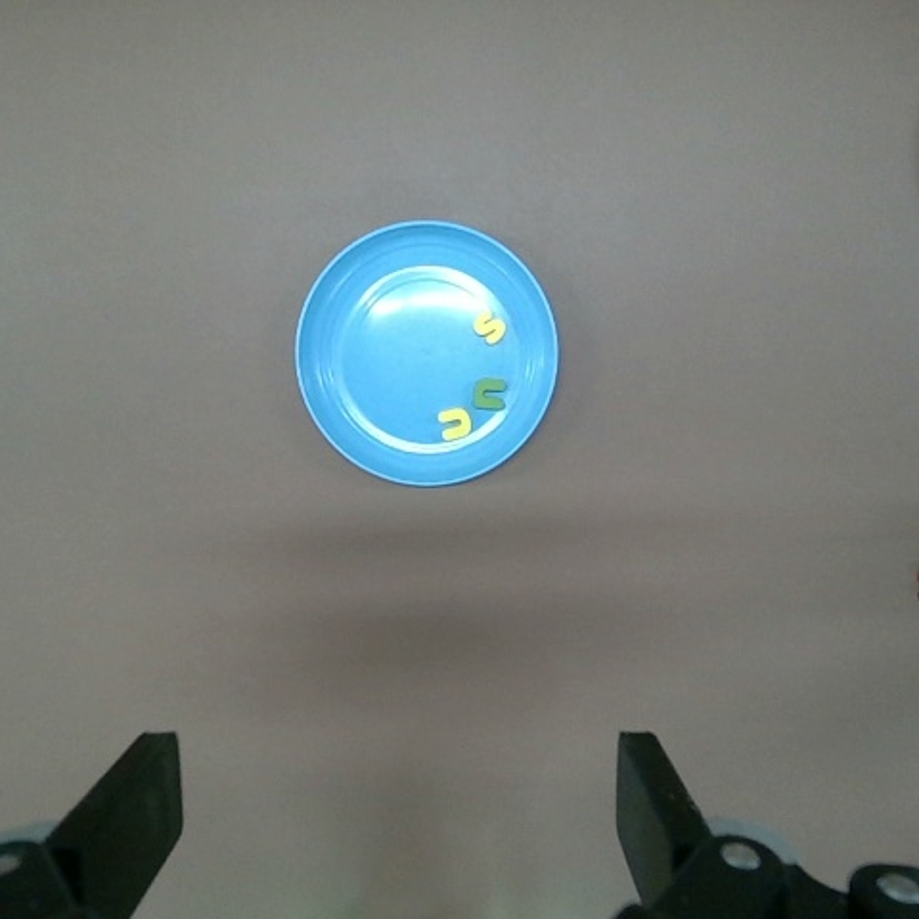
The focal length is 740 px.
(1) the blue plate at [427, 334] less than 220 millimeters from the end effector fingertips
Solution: Nope
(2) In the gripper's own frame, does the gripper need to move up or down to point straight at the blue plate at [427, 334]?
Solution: Up
